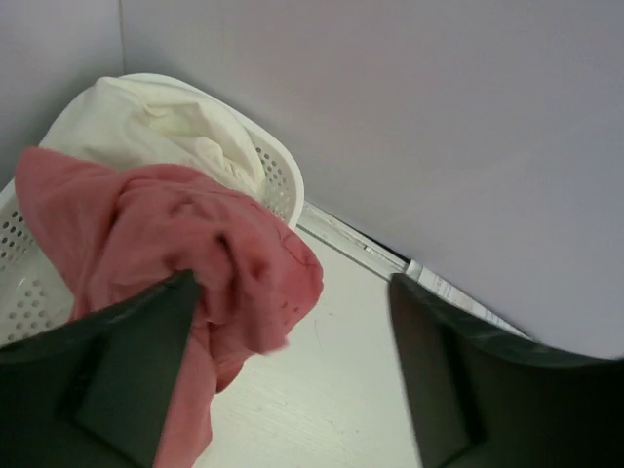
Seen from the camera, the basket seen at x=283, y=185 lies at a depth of 0.432 m.
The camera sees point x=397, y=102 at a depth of 0.337 m.
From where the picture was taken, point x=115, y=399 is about 0.088 m away.
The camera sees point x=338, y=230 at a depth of 0.545 m.
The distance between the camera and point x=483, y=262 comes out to 0.494 m.
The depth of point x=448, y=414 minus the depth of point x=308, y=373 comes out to -0.381 m.
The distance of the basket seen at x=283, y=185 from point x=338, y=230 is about 0.143 m.
